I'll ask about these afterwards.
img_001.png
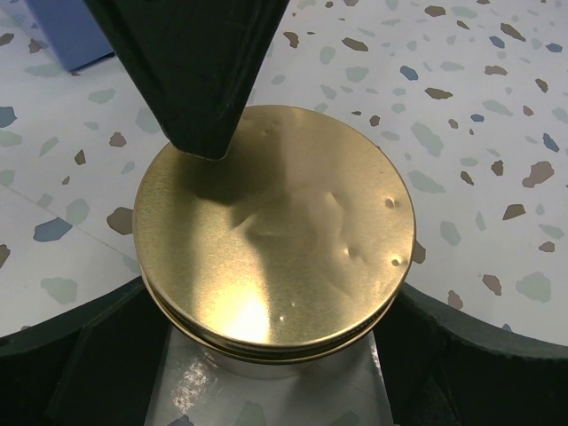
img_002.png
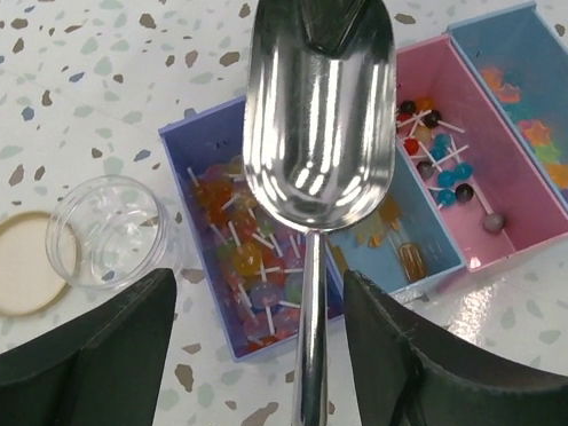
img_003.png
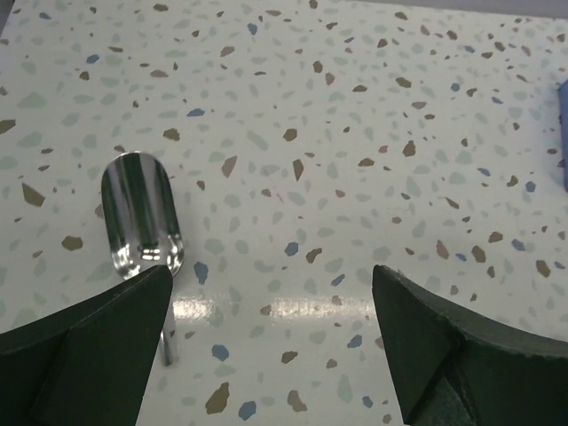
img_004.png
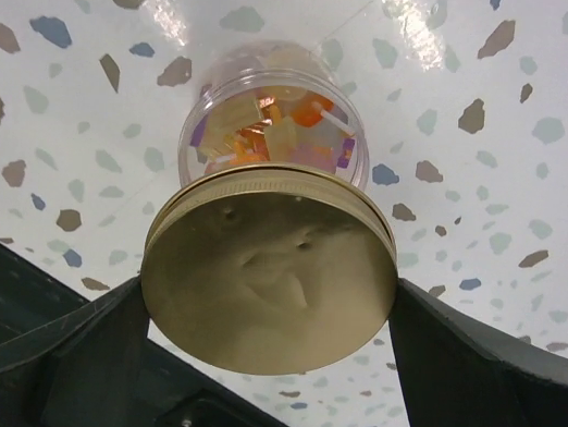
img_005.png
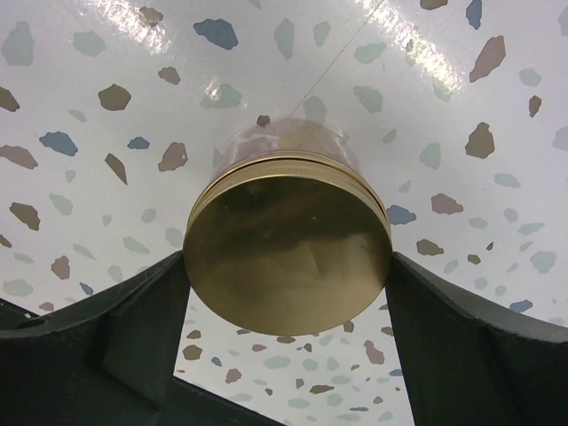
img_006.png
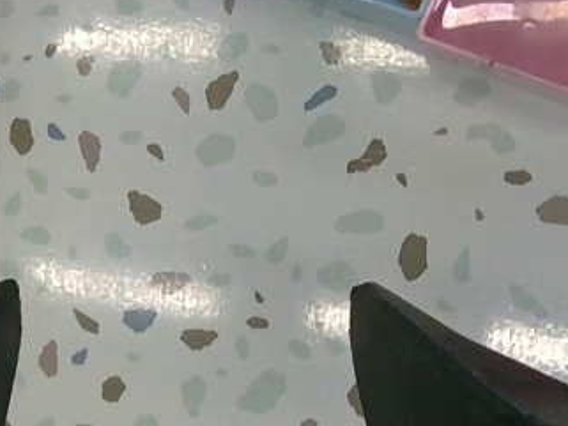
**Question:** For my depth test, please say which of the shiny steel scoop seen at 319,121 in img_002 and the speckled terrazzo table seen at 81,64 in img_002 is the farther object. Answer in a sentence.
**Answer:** As for the shiny steel scoop seen at 319,121 in img_002 and the speckled terrazzo table seen at 81,64 in img_002, the farther away is the speckled terrazzo table.

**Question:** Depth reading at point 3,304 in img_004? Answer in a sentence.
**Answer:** Point 3,304 in img_004 has a depth from the camera of 29.7 centimeters.

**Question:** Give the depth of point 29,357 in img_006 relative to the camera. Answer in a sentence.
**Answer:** Seen from the camera, point 29,357 in img_006 lies at a depth of 36.3 centimeters.

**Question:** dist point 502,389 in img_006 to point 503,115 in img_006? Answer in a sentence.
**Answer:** Point 502,389 in img_006 and point 503,115 in img_006 sit about 22.5 centimeters from each other.

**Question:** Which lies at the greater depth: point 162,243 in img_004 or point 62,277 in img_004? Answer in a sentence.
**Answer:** Between point 162,243 in img_004 and point 62,277 in img_004, the greater distance from the camera belongs to point 62,277 in img_004.

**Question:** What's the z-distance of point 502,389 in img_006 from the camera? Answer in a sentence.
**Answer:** Point 502,389 in img_006 is at a depth of 9.1 centimeters.

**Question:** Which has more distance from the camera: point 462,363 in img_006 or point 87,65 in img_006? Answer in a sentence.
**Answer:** Comparing how far point 87,65 in img_006 and point 462,363 in img_006 are from the camera, the farther is point 87,65 in img_006.

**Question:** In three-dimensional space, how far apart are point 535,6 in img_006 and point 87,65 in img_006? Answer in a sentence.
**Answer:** Point 535,6 in img_006 and point 87,65 in img_006 sit about 20.0 centimeters from each other.

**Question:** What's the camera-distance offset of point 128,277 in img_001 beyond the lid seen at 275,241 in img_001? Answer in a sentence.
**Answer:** How much farther point 128,277 in img_001 is than the lid seen at 275,241 in img_001 from the camera: 5.7 centimeters.

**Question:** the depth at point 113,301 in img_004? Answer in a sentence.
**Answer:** The depth of point 113,301 in img_004 is 11.2 centimeters.

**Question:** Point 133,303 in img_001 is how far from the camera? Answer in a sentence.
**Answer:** The distance between the lens and point 133,303 in img_001 is 10.4 centimeters.

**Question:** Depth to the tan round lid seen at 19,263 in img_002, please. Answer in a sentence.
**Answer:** The depth of the tan round lid seen at 19,263 in img_002 is 35.8 centimeters.

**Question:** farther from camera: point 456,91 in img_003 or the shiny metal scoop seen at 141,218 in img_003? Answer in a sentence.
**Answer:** As for point 456,91 in img_003 and the shiny metal scoop seen at 141,218 in img_003, the farther away is point 456,91 in img_003.

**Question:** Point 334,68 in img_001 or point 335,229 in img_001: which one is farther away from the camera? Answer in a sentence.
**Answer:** Depth comparison of point 334,68 in img_001 and point 335,229 in img_001: the farther is point 334,68 in img_001.

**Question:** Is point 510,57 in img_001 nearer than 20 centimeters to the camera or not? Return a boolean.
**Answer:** false

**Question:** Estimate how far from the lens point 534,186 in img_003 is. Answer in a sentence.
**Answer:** In camera coordinates, point 534,186 in img_003 has a depth of 40.2 centimeters.

